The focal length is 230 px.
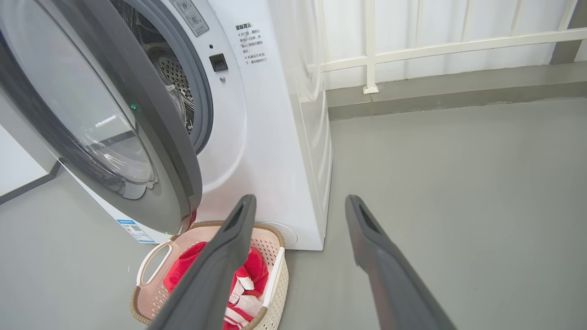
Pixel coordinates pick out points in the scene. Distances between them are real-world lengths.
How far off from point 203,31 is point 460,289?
0.683 meters

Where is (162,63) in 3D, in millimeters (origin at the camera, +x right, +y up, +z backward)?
(-221, 209, -372)

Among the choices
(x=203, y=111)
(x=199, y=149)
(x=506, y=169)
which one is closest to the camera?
(x=203, y=111)

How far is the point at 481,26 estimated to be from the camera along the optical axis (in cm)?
98.7

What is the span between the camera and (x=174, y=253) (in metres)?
0.558

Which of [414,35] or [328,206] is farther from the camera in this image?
[414,35]

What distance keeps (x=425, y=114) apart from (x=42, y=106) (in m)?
1.345

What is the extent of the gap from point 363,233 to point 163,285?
576mm

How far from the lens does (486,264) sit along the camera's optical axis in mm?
501

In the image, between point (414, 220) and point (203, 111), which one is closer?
point (203, 111)

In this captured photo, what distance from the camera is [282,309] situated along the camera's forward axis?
0.506 metres

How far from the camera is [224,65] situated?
339mm

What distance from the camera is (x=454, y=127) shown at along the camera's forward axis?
0.948m

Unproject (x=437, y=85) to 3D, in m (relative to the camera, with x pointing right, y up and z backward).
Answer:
(0.733, 0.509, -1.108)

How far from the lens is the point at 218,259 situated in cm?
7.6

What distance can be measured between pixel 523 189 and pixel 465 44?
0.805 m

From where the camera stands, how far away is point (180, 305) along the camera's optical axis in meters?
0.060

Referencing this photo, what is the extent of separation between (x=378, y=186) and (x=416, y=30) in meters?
0.870

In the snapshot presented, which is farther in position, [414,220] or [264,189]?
[414,220]

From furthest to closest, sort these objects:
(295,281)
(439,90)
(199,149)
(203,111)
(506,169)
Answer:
(439,90) > (506,169) > (295,281) > (199,149) > (203,111)

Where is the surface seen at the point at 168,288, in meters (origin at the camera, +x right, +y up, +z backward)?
(-0.270, -0.222, -0.484)

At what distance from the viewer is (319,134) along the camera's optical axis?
587mm

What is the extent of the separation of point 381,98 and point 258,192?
94.7cm
